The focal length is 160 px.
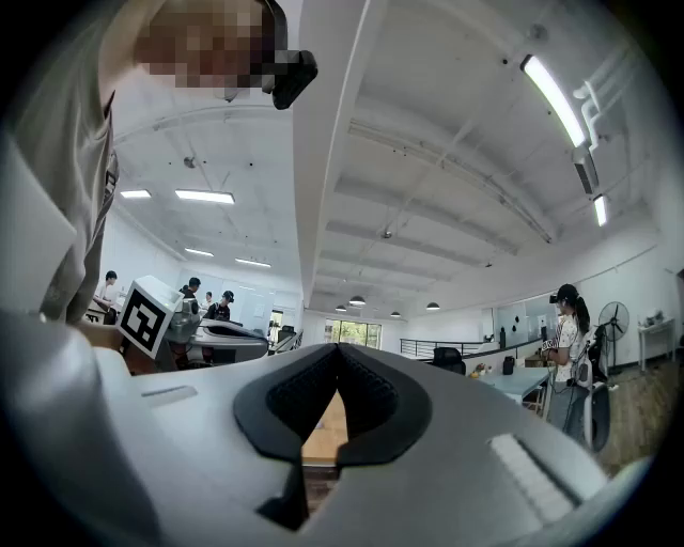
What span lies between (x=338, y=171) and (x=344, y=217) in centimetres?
142.9

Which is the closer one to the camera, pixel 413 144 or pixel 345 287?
pixel 413 144

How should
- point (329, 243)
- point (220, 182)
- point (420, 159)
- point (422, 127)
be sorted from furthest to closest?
1. point (329, 243)
2. point (220, 182)
3. point (420, 159)
4. point (422, 127)

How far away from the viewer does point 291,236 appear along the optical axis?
474.6cm

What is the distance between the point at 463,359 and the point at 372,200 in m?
2.858

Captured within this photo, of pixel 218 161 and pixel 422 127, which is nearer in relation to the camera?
pixel 422 127

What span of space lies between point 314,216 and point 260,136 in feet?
6.465

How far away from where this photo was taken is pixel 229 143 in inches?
79.22

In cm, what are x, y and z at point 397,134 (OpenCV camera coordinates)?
(71.0, -167.3, 161.8)

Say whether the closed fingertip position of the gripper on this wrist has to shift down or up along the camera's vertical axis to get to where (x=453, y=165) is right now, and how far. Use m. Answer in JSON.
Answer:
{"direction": "up", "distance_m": 1.447}

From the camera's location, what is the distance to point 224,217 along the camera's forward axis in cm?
399.7

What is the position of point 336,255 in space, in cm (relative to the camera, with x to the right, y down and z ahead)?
(-13.5, -40.9, 540.1)

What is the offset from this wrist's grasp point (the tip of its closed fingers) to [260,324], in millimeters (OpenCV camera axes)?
(-2852, 1965, 5182)

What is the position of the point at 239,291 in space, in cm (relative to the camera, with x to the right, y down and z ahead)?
(-374.8, 86.8, 547.4)

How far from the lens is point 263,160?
2.399 meters

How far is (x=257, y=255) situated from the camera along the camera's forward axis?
595.2 cm

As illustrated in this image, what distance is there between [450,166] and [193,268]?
835.0 cm

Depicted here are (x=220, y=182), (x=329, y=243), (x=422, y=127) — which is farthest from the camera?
(x=329, y=243)

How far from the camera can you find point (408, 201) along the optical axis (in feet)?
9.340

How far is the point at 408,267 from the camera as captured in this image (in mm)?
5805

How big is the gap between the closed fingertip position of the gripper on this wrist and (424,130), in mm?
2461

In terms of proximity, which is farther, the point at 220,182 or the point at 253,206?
the point at 253,206

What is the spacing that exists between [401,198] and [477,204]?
1.601m

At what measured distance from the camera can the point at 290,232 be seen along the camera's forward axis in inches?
179.58

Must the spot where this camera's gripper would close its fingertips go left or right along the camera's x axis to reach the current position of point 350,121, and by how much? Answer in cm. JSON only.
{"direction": "right", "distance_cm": 12.7}

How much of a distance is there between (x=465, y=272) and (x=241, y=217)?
7961 millimetres

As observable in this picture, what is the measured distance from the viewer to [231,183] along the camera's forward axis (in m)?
2.863
